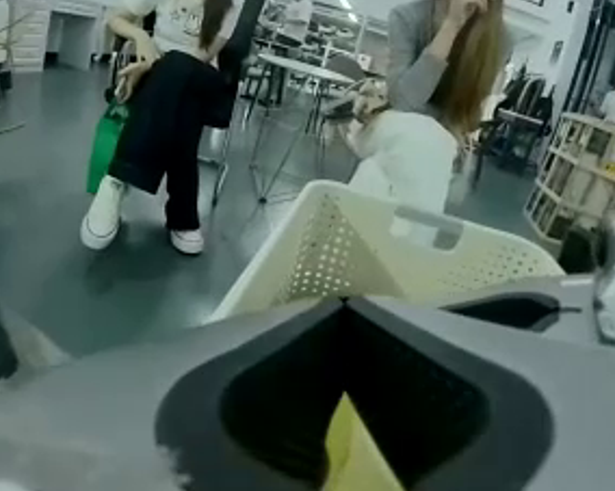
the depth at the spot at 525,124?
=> 3.63m
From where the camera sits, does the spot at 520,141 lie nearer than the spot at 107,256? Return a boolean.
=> false
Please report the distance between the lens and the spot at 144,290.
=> 1.00m
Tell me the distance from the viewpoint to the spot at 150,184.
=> 0.95m
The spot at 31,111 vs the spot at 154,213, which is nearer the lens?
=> the spot at 154,213
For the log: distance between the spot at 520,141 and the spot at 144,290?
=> 4.70m
